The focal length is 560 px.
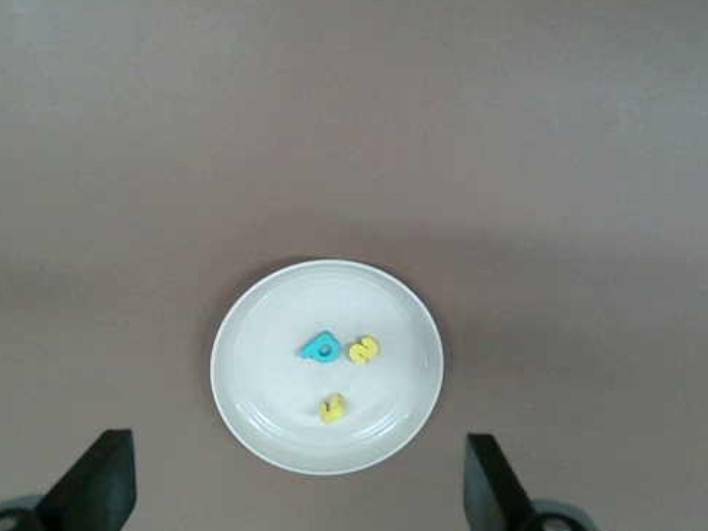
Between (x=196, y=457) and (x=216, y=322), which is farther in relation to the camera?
(x=196, y=457)

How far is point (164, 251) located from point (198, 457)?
19.5cm

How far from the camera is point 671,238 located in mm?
505

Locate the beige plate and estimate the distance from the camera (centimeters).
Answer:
[258,392], 49.9 centimeters

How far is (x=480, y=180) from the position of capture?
1.556 feet

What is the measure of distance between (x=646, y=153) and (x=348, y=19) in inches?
10.93

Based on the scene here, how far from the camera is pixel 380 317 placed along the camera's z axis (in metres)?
0.493

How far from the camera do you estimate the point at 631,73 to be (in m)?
0.463

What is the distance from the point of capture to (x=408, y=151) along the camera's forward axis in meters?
0.462

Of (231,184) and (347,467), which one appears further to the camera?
(347,467)

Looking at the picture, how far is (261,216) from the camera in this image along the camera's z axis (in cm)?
46.5

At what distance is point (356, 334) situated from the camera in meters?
0.496

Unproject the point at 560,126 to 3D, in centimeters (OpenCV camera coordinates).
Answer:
(17.3, -11.7, 46.9)

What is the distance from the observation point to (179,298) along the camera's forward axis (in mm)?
476

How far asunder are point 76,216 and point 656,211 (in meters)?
0.496

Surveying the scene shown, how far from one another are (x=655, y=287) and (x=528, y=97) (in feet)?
0.696

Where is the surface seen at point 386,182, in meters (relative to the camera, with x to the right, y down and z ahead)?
(0.027, -0.070, 0.467)

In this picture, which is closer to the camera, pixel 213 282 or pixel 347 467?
pixel 213 282
